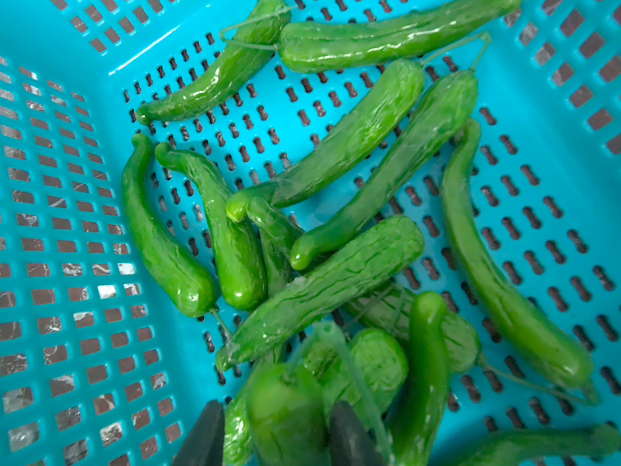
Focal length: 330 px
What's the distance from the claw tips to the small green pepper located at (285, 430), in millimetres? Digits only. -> 14
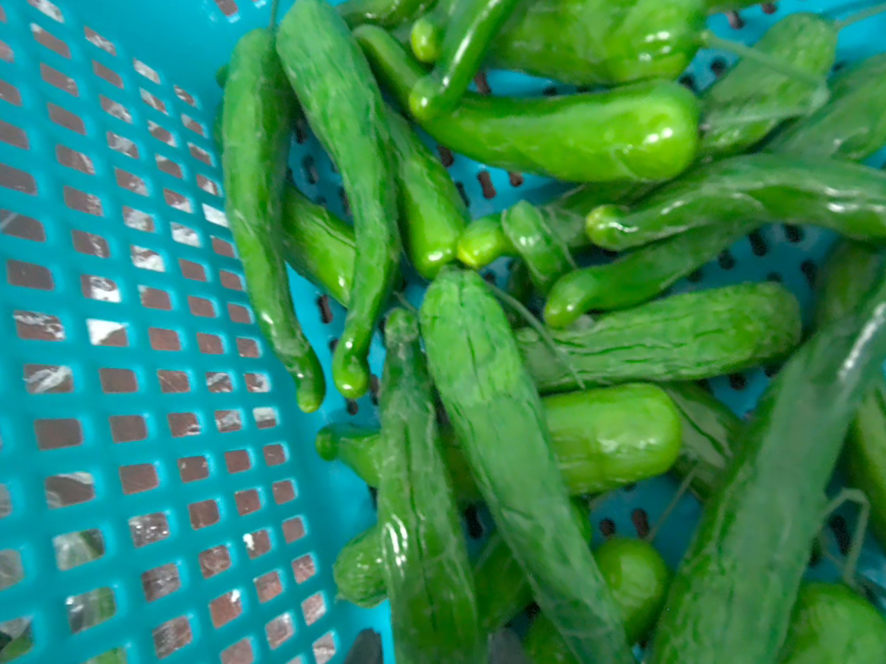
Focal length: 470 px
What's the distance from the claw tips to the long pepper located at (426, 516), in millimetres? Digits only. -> 26
